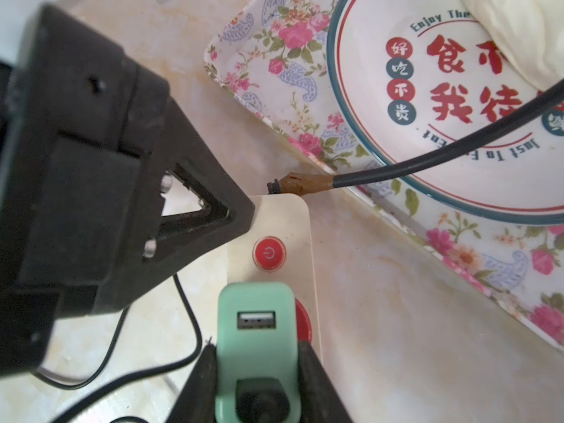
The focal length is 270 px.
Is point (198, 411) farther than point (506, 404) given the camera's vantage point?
No

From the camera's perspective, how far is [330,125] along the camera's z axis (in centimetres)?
19.2

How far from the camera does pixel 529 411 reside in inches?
6.08

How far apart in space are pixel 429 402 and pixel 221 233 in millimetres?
141

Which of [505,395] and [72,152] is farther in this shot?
[505,395]

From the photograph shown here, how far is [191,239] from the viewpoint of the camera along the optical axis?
10.7 centimetres

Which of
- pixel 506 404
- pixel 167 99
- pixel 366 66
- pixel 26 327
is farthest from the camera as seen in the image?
pixel 366 66

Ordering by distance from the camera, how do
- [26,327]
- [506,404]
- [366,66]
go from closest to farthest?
[26,327] → [506,404] → [366,66]

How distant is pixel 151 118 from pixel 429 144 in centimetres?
17.4

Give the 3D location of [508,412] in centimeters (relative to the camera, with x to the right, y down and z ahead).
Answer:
(11.8, 9.8, 15.4)

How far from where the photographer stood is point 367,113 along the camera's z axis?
17.8 centimetres

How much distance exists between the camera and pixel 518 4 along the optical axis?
0.173 m

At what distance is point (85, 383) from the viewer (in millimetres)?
148

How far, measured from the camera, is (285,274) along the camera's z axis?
0.455 feet

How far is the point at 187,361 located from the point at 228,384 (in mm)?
85

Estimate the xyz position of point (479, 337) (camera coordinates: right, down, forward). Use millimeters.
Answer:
(111, 66, 163)

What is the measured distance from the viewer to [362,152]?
18.7 cm

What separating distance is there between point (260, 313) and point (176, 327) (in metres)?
0.091

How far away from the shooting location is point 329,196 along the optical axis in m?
0.182

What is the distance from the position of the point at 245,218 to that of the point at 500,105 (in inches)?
7.35

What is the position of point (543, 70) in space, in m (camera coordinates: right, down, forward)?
(0.157, -0.079, 0.176)

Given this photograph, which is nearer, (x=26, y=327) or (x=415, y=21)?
(x=26, y=327)

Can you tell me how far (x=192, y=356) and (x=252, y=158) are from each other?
0.402 ft
